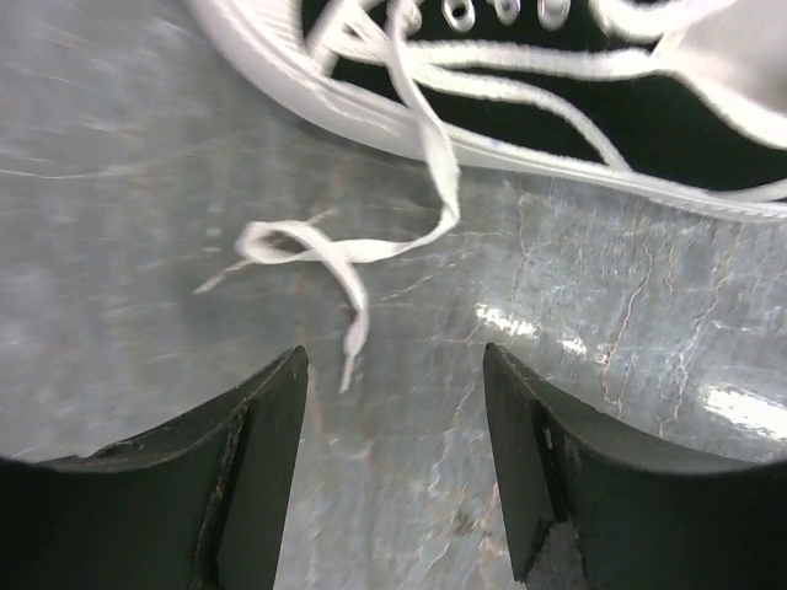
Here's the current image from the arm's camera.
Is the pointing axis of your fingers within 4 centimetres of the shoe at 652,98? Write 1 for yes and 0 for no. 0
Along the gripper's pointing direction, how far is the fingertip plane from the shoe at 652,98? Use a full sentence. Along the tool axis, the shoe at 652,98 sits beyond the tool tip by 36 millimetres.
